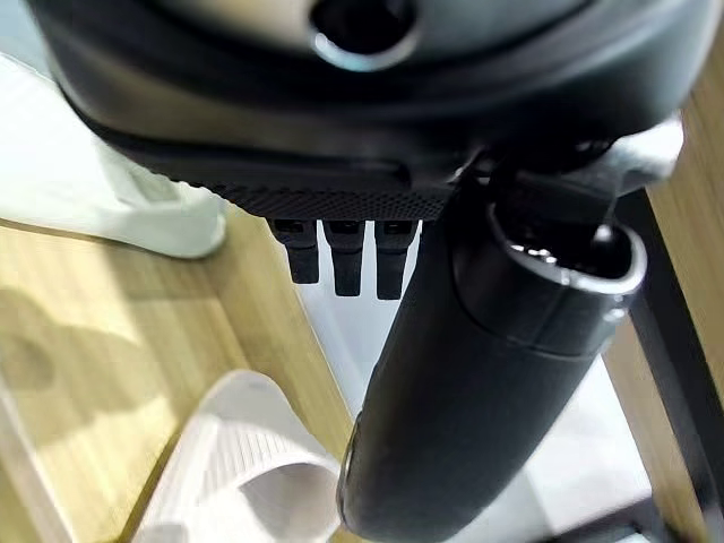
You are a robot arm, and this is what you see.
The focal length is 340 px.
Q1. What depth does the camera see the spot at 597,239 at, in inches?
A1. 2.5 in.

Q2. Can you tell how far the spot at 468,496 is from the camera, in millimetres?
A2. 91 mm.

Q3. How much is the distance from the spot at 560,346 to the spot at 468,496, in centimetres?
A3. 5.4 cm.

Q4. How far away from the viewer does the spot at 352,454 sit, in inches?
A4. 4.2 in.

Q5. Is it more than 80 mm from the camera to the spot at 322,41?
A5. No.

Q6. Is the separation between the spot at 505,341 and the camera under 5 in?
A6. Yes.

